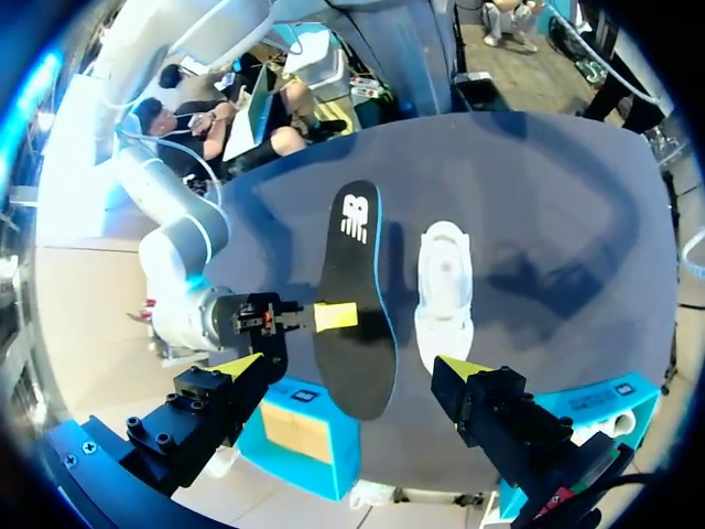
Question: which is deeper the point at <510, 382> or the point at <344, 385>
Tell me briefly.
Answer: Probably the point at <344, 385>.

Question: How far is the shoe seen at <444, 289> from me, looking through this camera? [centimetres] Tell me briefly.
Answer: 34.8 cm, roughly.

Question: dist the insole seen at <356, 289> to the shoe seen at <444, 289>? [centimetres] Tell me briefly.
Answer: Somewhere around 18.7 cm.

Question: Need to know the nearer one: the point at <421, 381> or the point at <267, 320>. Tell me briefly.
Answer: The point at <267, 320>, it seems.

